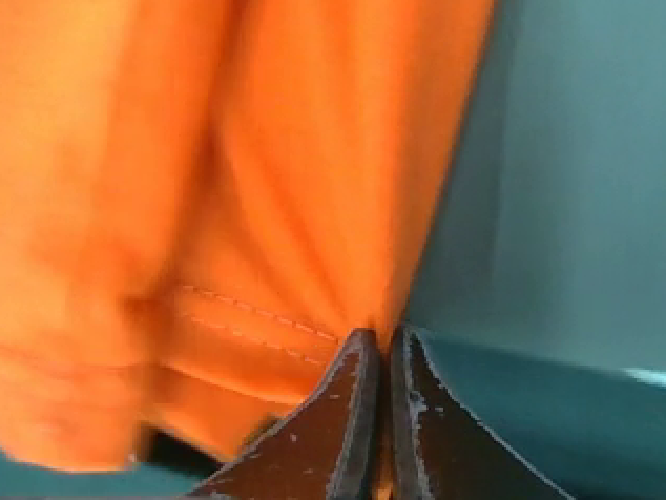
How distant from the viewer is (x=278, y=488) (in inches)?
3.14

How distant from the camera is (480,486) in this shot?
0.079 m

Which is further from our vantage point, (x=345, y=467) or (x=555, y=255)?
(x=555, y=255)

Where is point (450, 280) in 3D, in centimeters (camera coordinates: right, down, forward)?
(2.2, 0.6, 15.0)

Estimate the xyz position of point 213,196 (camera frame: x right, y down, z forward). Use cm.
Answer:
(-2.1, -1.0, 14.8)

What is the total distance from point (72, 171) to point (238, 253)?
0.031 meters

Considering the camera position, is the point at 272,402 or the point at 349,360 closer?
the point at 349,360

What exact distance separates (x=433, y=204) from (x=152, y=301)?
0.178ft

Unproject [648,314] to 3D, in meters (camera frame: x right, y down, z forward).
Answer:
(0.055, 0.011, 0.139)

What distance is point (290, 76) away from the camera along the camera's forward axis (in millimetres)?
138

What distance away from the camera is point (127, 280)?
0.149 m

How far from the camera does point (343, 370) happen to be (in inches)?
4.69

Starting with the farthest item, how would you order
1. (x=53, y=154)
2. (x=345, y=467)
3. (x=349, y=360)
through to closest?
1. (x=53, y=154)
2. (x=349, y=360)
3. (x=345, y=467)

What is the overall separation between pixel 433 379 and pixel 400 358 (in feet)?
0.034

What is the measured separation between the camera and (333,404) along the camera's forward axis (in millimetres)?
105

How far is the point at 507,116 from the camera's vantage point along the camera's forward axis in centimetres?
13.9

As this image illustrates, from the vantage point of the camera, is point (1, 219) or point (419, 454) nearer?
point (419, 454)

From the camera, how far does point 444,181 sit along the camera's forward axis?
14.6 cm

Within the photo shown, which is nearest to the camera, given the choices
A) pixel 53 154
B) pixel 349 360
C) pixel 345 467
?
pixel 345 467

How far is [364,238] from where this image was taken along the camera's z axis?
0.138m

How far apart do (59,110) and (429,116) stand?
63 mm

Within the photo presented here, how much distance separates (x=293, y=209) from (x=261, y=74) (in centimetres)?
2.3

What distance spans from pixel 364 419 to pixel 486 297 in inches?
2.18
